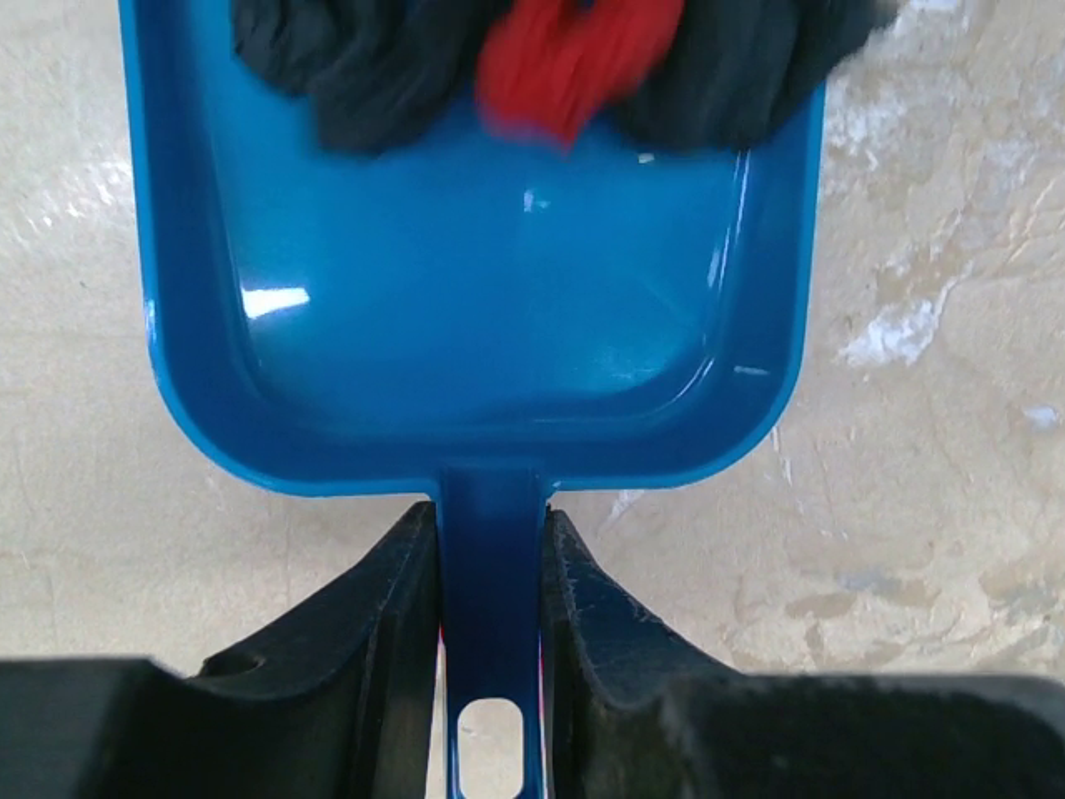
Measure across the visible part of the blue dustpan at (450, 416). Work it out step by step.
Real size ≈ 10.4 cm
Edge pixels: (155, 370), (733, 461)
Size in the image = √((733 − 155)² + (461 − 370)²) = 585 px
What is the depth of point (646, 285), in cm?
15.1
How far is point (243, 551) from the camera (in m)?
0.18
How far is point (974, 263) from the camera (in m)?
0.16
